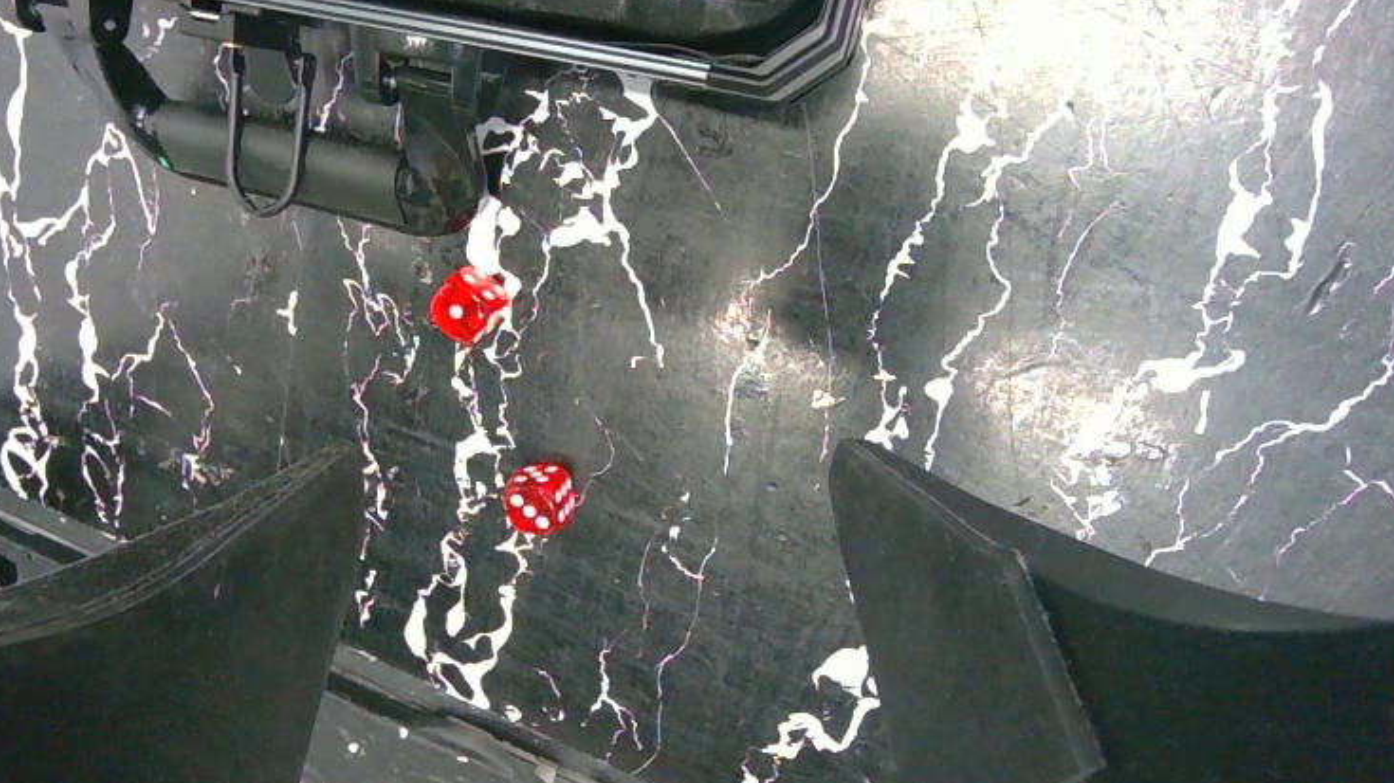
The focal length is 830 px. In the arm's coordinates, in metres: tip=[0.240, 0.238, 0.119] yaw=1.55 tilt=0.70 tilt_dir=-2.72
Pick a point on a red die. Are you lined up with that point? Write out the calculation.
Red die: at (471, 298)
Spot straight below the gripper: (698, 325)
Error right in the image: about -0.067 m
Error up in the image: about 0.007 m
Image right, in the arm's axes = (cos(yaw), sin(yaw)) = (cos(1.55), sin(1.55)) = (0.021, 1.000)
Image up, in the arm's axes = (-sin(yaw), cos(yaw)) = (-1.000, 0.021)
Move = error right * image right + error up * image up = -0.067 * (0.021, 1.000) + 0.007 * (-1.000, 0.021) = (-0.008, -0.067) m
New position = tip + move = (0.240, 0.238) + (-0.008, -0.067) = (0.232, 0.171) m
Distance to move = sqrt((-0.008)^2 + (-0.067)^2) = 0.067 m
Lined up (within 0.02 m)? 0.067 >= 0.02, so no
